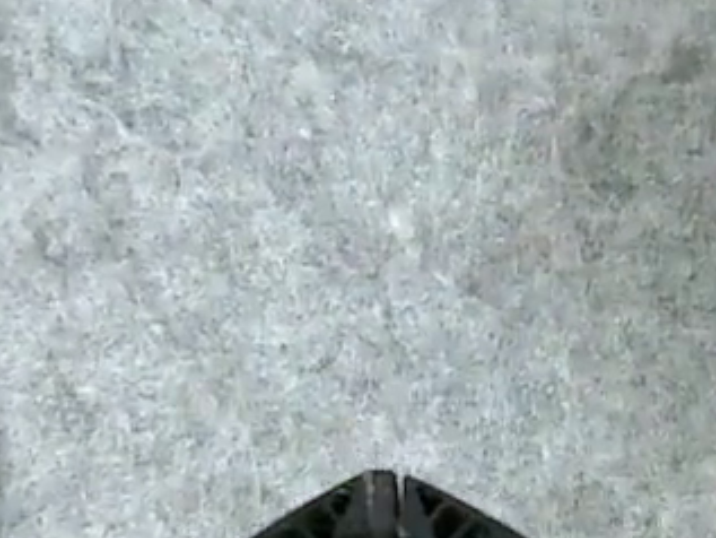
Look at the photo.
From the lens, the point at x=12, y=132 is about 24.3cm away.
The estimated distance from the point at x=175, y=430 to the point at x=622, y=193 is 11.5cm.
The camera depth at the point at x=324, y=324 is 23.5cm.
Straight-line distance, the point at x=498, y=107 to the point at x=290, y=267: 6.0cm.
Seen from the camera, the point at x=290, y=267 lies at a depth of 23.6cm.
The point at x=430, y=136 appears at a camera distance of 23.6cm.
In camera coordinates, the point at x=498, y=107 has a depth of 23.5cm.
The point at x=175, y=430 is at a depth of 23.7cm.
